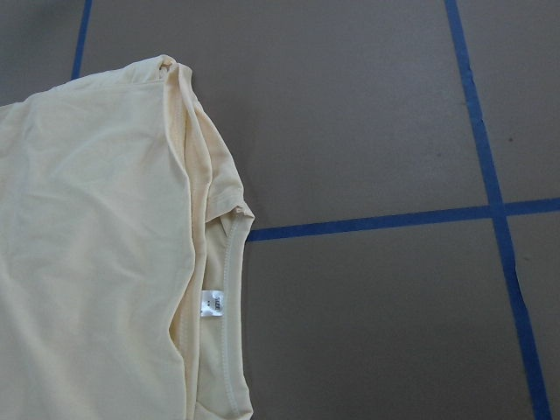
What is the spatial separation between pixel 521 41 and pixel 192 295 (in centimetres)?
35.2

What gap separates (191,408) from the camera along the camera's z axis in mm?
303

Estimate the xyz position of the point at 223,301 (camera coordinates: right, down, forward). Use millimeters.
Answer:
(-46, 74, 325)

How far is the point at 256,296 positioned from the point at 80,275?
0.16 metres

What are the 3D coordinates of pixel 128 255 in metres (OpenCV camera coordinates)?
(-0.135, 0.042, 0.358)

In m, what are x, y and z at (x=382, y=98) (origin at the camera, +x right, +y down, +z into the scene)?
(0.090, -0.097, 0.357)

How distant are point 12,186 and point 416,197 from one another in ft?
1.31

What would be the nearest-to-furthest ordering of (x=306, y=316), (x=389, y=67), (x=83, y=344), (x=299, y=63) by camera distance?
(x=306, y=316), (x=83, y=344), (x=389, y=67), (x=299, y=63)

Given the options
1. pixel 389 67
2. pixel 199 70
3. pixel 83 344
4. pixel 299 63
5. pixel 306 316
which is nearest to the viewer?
pixel 306 316

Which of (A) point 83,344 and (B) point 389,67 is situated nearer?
(A) point 83,344

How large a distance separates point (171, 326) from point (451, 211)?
9.43 inches

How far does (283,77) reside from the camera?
0.39 metres

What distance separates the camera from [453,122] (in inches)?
13.17

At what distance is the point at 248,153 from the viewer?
36.8 centimetres

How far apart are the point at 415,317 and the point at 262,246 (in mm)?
129

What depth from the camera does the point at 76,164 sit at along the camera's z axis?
40.8 centimetres

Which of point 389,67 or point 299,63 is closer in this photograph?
point 389,67

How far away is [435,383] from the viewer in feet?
0.90

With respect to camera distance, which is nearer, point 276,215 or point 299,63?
point 276,215

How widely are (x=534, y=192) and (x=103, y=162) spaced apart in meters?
0.38

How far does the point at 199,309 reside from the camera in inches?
12.92

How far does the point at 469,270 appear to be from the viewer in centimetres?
29.3

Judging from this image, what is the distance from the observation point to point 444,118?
1.106 feet
